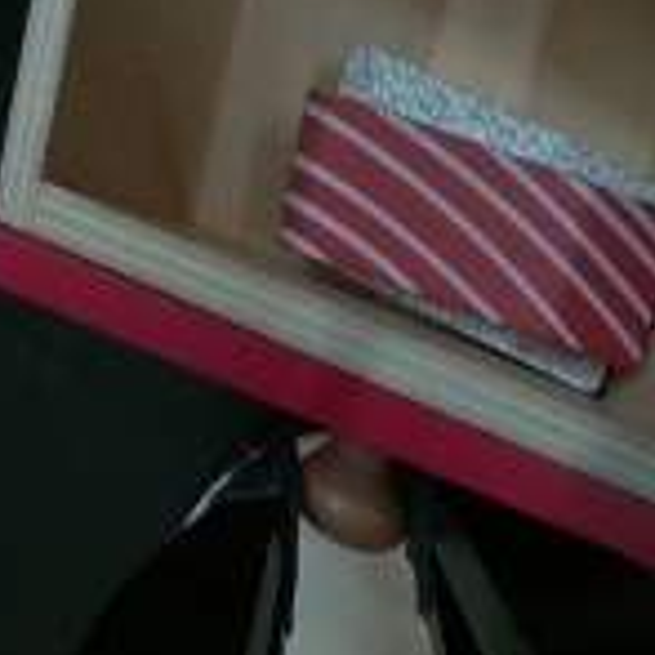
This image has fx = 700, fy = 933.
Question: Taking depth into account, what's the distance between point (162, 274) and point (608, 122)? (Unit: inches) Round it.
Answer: 5

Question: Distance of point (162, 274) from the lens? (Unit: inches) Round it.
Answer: 4

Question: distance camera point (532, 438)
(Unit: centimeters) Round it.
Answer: 10

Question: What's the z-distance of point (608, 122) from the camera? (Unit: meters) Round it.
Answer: 0.16

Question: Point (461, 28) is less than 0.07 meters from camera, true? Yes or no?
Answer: No.

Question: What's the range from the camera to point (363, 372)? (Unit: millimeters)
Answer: 93

